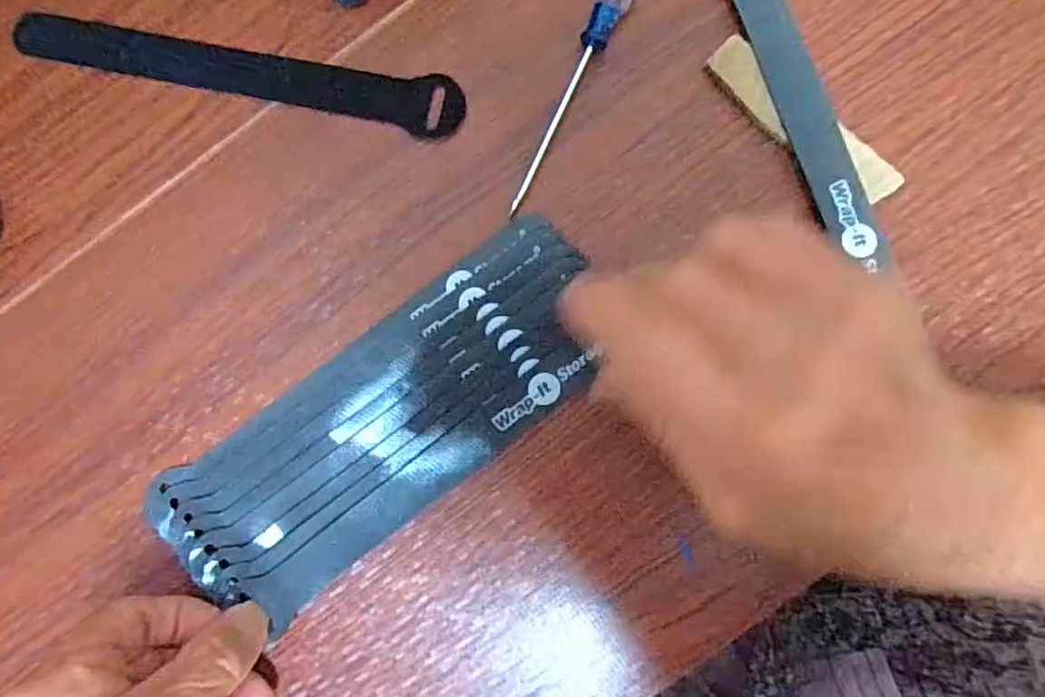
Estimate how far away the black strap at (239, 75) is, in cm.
26.7
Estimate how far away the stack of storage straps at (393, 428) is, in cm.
25.2
